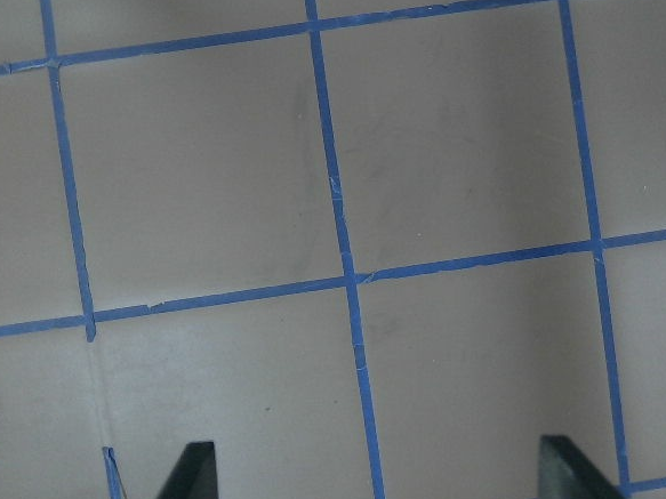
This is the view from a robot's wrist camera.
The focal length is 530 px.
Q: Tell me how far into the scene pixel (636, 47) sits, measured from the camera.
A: About 50.3 cm from the camera.
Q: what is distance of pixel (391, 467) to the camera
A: 50.3 cm from the camera.
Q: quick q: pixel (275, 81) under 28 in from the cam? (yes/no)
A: Yes.
